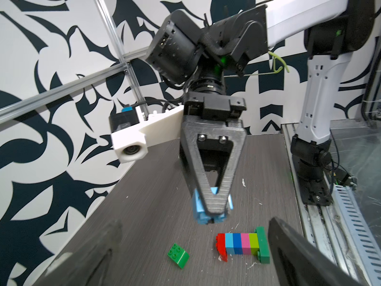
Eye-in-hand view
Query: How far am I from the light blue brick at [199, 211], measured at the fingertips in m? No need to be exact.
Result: Around 0.04 meters.
